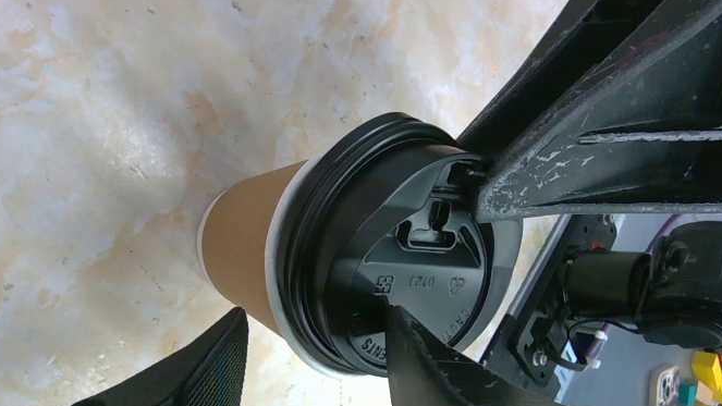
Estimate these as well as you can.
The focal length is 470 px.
lateral gap from the gripper to the black lid seen at column 387, row 245 - 2 centimetres to the right.
the black lid seen at column 387, row 245 approach depth from the gripper tips - 1 centimetre.
